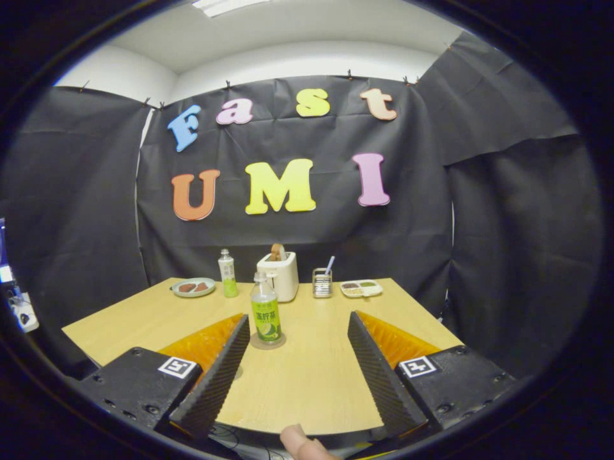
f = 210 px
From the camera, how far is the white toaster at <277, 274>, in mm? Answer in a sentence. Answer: The white toaster at <277, 274> sits 669 millimetres from the camera.
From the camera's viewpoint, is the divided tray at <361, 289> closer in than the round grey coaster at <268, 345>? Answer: no
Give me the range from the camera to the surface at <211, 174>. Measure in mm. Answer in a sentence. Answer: Looking through the camera, the surface at <211, 174> is about 975 millimetres away.
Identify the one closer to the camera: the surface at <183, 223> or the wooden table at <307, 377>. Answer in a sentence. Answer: Weighing the surface at <183, 223> against the wooden table at <307, 377> for camera distance, the nearer is the wooden table at <307, 377>.
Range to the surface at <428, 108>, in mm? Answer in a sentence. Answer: From the lens, the surface at <428, 108> is about 847 millimetres away.
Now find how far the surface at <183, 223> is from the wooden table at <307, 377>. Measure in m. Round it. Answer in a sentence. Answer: The straight-line distance between the wooden table at <307, 377> and the surface at <183, 223> is 1.02 metres.
